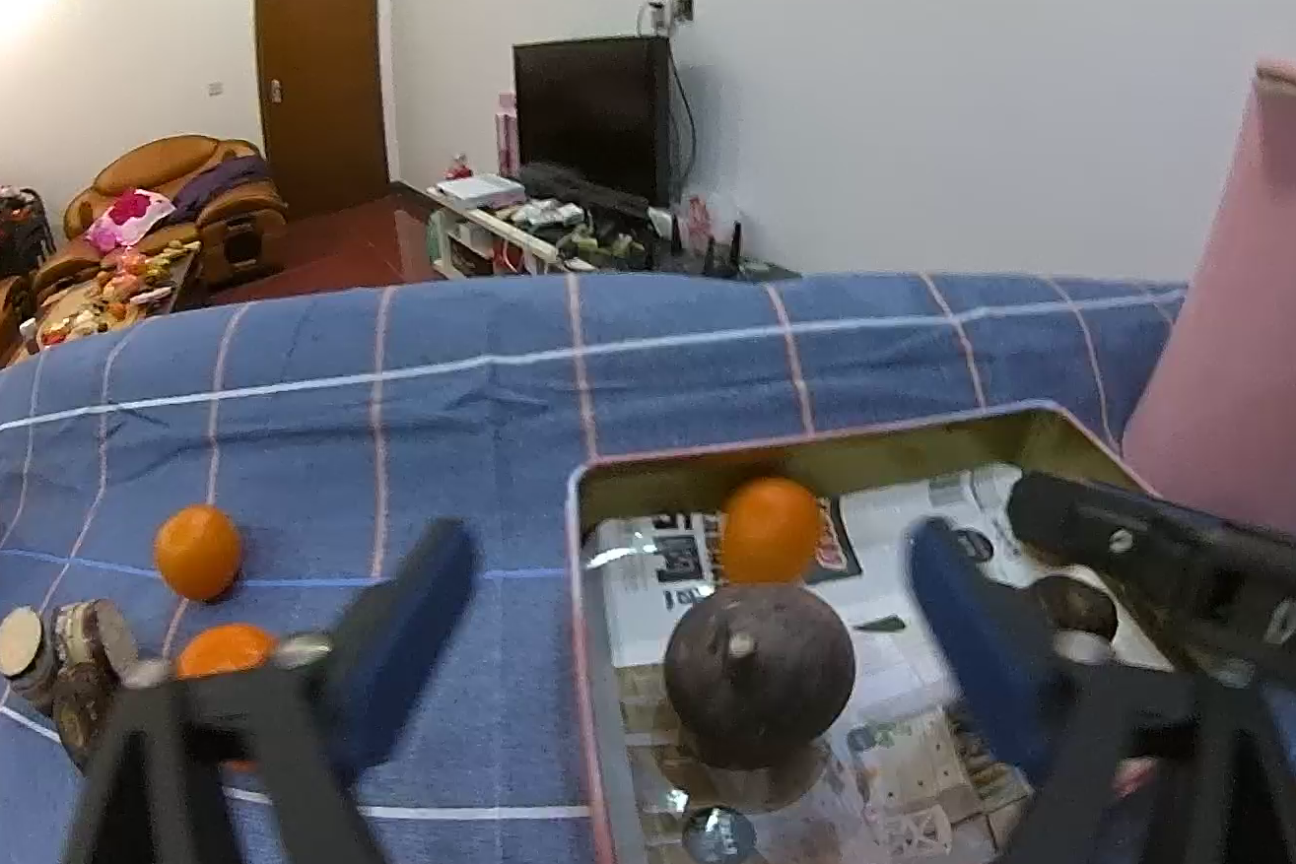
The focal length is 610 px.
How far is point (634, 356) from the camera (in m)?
0.253
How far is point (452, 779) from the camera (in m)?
0.132
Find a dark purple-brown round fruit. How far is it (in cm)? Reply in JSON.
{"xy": [758, 675], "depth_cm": 12.8}
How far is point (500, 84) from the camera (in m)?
2.318
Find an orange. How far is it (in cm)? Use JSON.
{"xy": [771, 529], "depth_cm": 18.6}
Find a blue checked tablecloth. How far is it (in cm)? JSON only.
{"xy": [411, 399], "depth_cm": 23.4}
